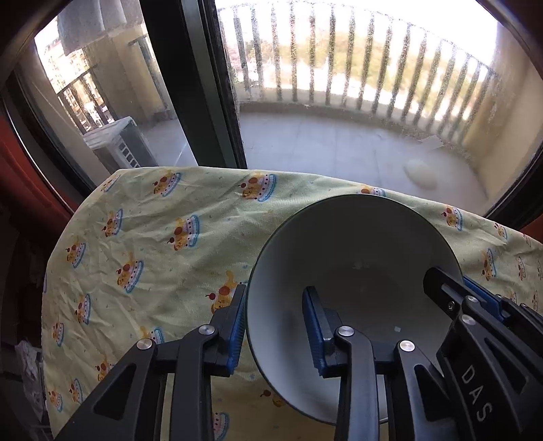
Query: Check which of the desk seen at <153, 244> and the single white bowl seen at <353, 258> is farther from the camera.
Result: It would be the desk.
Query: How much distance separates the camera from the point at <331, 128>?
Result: Looks like 0.355 m.
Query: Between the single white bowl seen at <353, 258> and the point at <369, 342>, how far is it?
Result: Looks like 0.067 m.
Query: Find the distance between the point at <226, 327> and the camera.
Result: Approximately 0.081 m.
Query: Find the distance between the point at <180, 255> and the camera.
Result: I'd say 0.179 m.
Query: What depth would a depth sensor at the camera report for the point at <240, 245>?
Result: 0.179 m or so.
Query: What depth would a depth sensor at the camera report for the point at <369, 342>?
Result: It's 0.067 m away.
